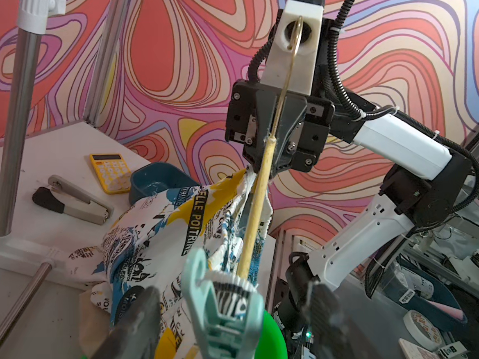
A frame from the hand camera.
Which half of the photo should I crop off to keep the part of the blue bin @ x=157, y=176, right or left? right
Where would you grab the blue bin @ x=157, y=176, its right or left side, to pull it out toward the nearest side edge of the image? left
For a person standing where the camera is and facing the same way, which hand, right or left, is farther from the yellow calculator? right
